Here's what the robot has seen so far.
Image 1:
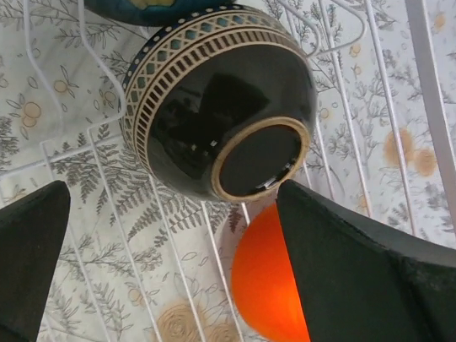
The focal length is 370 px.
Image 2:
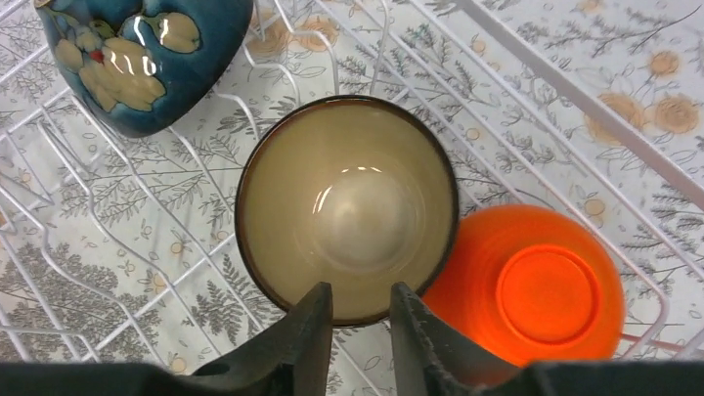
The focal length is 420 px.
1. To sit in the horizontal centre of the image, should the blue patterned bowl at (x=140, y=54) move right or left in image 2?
Right
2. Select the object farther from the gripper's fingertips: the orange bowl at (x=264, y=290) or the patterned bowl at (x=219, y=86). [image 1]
The orange bowl
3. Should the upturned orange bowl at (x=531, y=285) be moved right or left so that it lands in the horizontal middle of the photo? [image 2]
Left
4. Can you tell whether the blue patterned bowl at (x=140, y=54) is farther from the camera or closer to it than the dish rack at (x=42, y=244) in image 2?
Closer
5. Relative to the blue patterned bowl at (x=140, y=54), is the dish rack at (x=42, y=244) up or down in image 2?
Down
